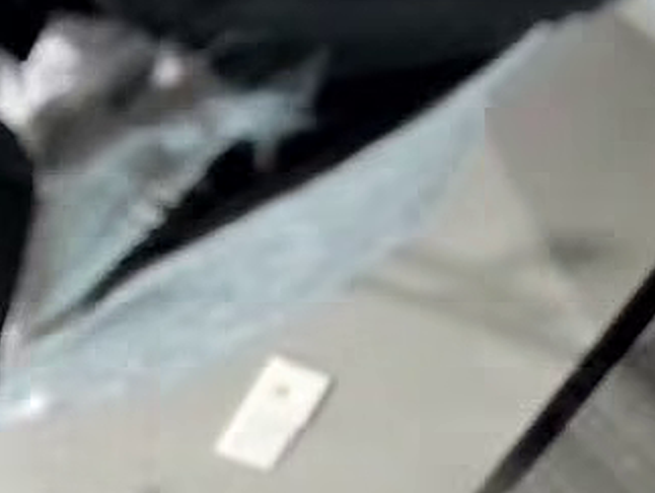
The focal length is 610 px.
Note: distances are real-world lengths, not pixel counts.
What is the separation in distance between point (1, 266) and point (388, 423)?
0.784 metres

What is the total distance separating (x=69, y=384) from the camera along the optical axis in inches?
5.15

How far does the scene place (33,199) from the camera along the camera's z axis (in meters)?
0.067

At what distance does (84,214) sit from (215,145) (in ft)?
0.072

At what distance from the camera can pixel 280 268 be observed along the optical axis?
0.148 meters

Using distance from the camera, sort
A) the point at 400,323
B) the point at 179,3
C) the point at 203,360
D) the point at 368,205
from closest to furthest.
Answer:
the point at 179,3
the point at 368,205
the point at 203,360
the point at 400,323

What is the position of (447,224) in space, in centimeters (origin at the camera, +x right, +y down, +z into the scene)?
(13.5, -2.6, 70.8)

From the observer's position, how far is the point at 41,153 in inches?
3.13

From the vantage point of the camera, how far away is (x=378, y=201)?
0.133m

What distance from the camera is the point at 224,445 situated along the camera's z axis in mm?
783

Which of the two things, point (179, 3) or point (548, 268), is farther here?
point (548, 268)

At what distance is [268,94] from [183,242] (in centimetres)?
3.4

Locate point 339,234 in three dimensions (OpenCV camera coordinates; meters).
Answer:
(0.003, -0.003, 0.140)

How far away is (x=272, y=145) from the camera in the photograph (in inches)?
3.32

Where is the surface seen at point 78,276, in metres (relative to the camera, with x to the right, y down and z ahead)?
(-0.038, 0.005, 0.091)

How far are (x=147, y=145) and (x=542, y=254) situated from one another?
718 mm

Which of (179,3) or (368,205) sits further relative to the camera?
(368,205)

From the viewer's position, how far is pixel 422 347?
771 mm

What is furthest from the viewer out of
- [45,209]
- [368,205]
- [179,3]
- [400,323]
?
[400,323]

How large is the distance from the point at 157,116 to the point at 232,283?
69 millimetres

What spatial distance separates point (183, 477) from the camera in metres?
0.795

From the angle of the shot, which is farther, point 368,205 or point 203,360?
point 203,360

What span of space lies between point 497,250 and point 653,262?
0.653 feet
